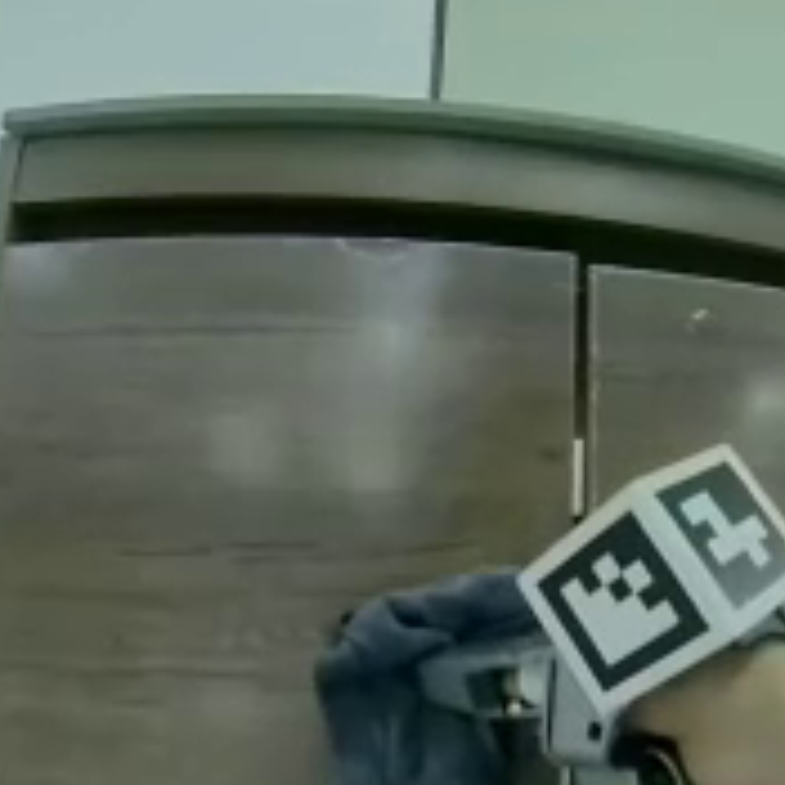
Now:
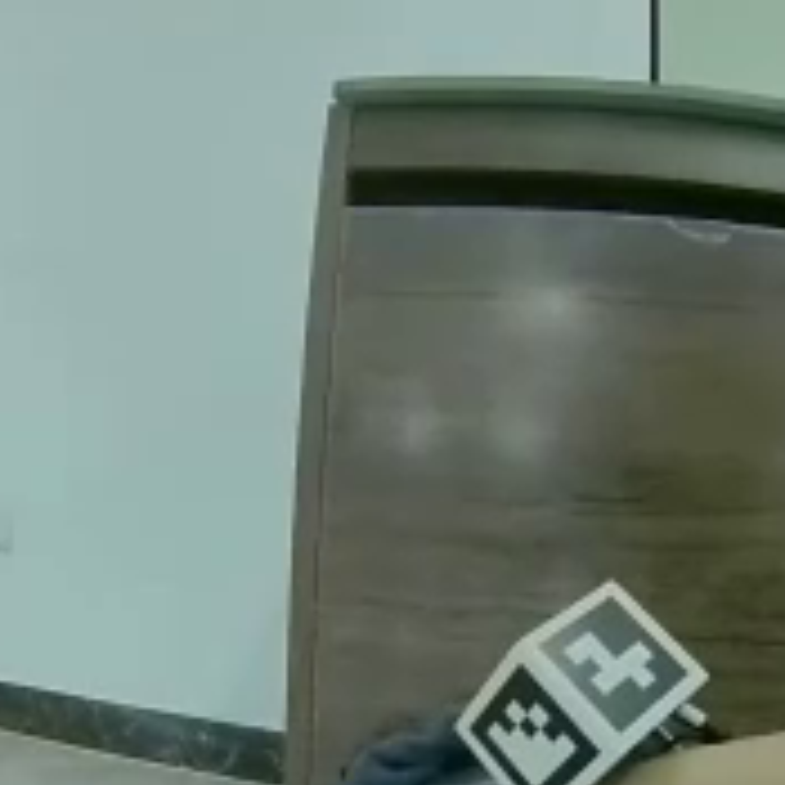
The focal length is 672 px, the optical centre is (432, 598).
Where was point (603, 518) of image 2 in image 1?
[272, 565]
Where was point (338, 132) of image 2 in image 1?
[5, 163]
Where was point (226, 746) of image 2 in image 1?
out of view
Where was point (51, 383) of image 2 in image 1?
out of view
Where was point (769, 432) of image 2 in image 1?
[454, 462]
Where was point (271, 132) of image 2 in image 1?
hidden
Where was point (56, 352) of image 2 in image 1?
out of view
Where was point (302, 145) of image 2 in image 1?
hidden
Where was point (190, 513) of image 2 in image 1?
out of view
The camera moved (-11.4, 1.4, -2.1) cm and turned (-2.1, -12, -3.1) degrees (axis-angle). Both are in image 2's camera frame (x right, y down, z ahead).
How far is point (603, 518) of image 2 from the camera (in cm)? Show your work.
Same point in image 1: (272, 565)
Lens distortion: small
Without the rotation = (272, 565) rotated by (2.1, 12, 3.1) degrees = (418, 537)
Disparity in x = 418 - 603 = -185 px
Pixels from centre = 418 - 432 = -14 px
Depth = (focal length * move right - pixels from centre * move ahead) / disparity = (672 * (-11.4) - (-14) * (-2.1)) / (-185) = (-7660.8 - 29.4) / (-185) = -7690.2 / (-185) = 41.6 cm
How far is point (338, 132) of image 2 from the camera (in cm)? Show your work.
Same point in image 1: (5, 163)
Lens distortion: too large to triangulate
Depth ~ 40.4 cm
